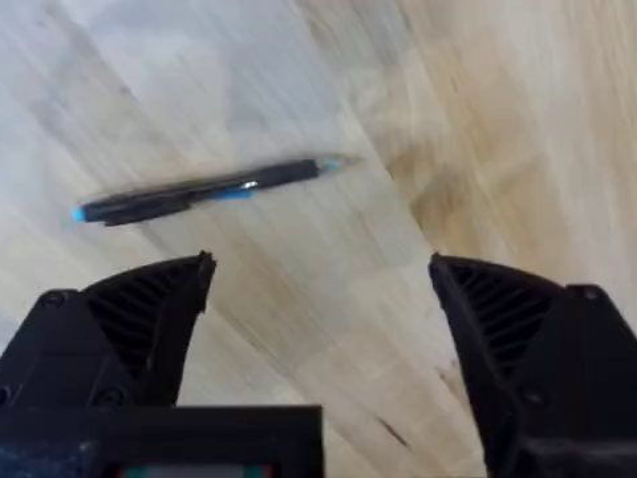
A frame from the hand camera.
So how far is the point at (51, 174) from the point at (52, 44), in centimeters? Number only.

6.5

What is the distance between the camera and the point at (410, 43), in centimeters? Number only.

26.1

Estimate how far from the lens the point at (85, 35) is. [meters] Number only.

0.226

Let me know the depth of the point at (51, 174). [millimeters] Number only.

251

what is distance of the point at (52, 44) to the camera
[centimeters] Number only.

22.5

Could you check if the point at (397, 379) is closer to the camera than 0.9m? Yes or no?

Yes

